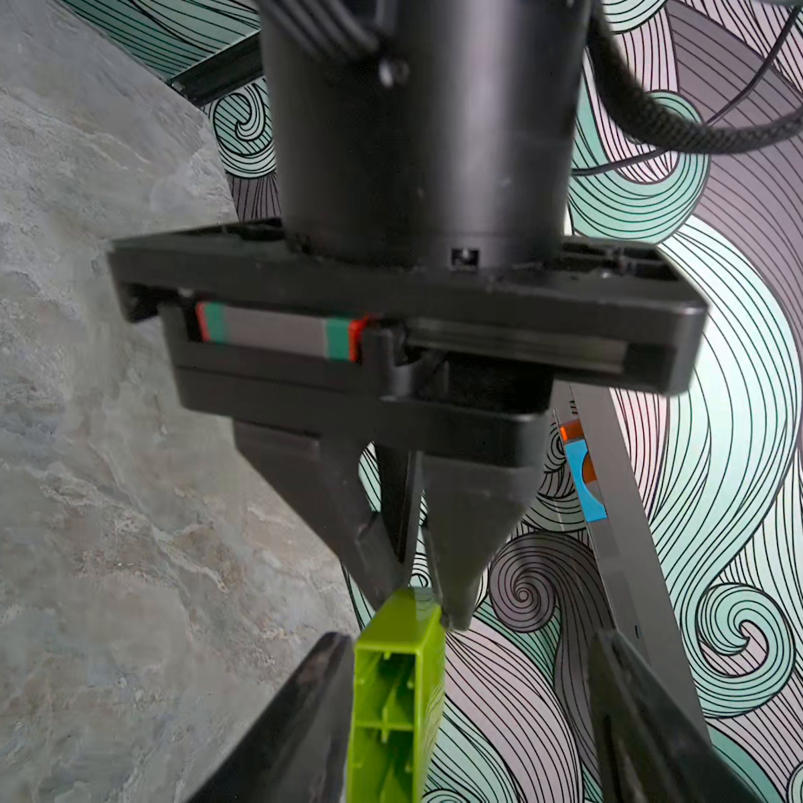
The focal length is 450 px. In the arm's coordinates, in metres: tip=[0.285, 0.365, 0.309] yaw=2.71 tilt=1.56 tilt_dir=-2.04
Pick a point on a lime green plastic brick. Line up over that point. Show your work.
Lime green plastic brick: pixel (397, 712)
Spot straight below the gripper: (409, 668)
Error right in the image ≈ 0.009 m, ignoring height (the point only appears left of the landing spot because of the viewpoint)
Error up in the image ≈ -0.003 m
Image right, in the arm's axes = (cos(yaw), sin(yaw)) = (cos(2.71), sin(2.71)) = (-0.908, 0.418)
Image up, in the arm's axes = (-sin(yaw), cos(yaw)) = (-0.418, -0.908)
Move = error right · image right + error up · image up = 0.009 · (-0.908, 0.418) + (-0.003) · (-0.418, -0.908) = (-0.007, 0.006) m
Goal = tip + move = (0.285, 0.365) + (-0.007, 0.006) = (0.278, 0.371) m
Length of the move = √((-0.007)² + 0.006²) = 0.009 m
Lined up before the move (within 0.02 m)? 0.009 < 0.02, so yes
